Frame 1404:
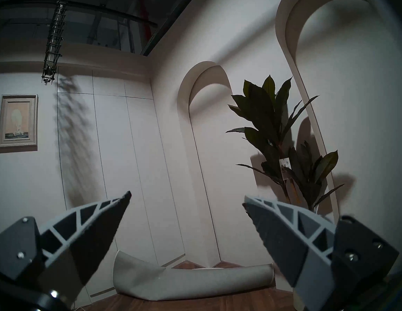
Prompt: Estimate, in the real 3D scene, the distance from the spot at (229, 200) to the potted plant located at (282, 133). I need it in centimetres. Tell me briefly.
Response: approx 99 cm

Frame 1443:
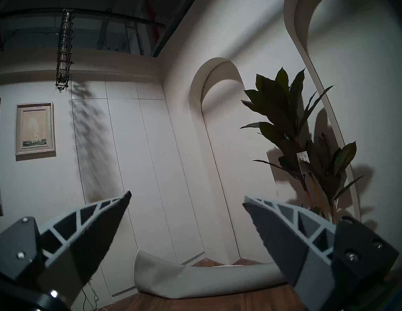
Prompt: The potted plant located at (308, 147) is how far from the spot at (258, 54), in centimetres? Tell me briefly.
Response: Roughly 81 cm in a straight line.

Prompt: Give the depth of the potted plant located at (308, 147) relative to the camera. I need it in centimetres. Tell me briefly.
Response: About 99 cm from the camera.

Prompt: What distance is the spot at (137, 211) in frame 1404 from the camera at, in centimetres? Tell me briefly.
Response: 186 cm from the camera.

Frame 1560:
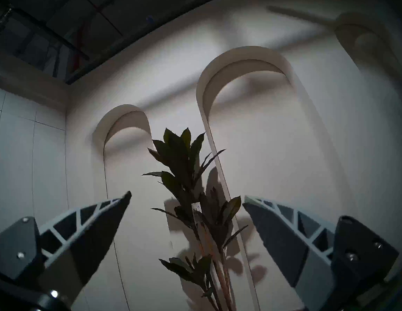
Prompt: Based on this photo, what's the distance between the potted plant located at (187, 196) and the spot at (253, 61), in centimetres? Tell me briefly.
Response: About 137 cm.

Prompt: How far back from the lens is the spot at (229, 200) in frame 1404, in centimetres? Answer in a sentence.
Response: I'd say 179 cm.

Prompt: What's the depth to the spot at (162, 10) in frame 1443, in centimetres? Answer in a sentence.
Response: That's 333 cm.

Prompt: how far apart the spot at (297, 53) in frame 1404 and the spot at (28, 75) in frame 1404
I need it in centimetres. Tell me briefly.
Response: Close to 262 cm.

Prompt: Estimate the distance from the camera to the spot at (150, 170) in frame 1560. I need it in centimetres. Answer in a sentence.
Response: That's 165 cm.

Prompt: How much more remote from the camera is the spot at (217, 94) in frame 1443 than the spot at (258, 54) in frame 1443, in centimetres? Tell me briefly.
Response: Estimated 65 cm.

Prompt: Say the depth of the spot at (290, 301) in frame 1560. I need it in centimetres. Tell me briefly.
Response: 110 cm or so.

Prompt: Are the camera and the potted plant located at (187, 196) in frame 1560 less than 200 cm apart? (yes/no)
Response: Yes

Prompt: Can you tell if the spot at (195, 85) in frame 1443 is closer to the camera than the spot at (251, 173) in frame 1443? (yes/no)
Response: No

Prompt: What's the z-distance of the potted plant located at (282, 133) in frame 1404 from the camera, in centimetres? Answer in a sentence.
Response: Its depth is about 103 cm.

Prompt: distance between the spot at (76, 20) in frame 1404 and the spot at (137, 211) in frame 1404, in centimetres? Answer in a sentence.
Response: That's roughly 440 cm.

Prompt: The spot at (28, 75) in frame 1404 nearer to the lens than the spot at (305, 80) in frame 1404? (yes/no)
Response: No

